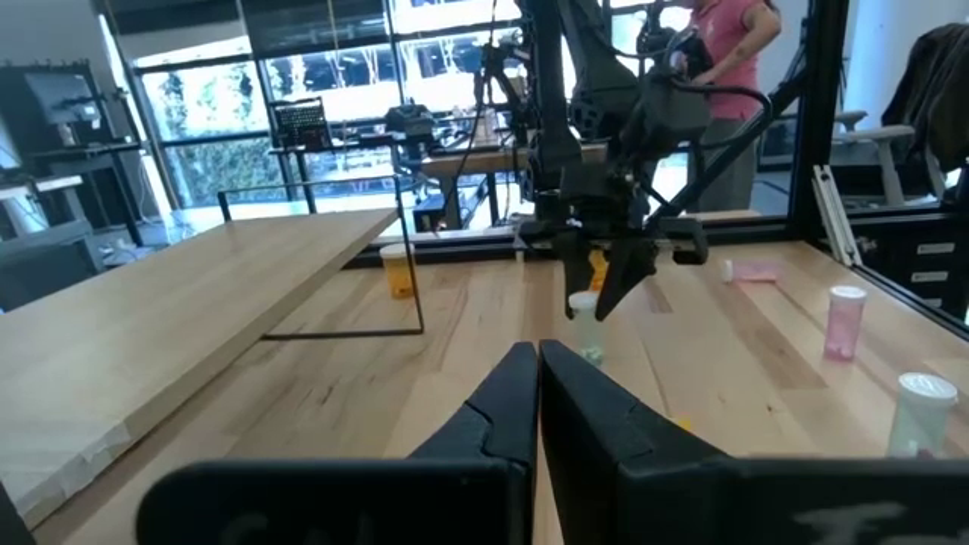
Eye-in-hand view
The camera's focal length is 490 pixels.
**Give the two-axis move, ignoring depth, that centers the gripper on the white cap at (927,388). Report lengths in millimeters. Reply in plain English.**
249 mm to the right and 105 mm down should do it.

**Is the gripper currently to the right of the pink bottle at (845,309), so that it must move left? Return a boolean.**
false

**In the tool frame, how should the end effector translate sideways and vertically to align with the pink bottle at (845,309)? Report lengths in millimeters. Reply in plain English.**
The in-plane displacement from the gripper axis to the pink bottle at (845,309) amounts to 290 mm to the right and 111 mm down.

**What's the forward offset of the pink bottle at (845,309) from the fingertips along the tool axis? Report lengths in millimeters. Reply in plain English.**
282 mm along the approach axis.

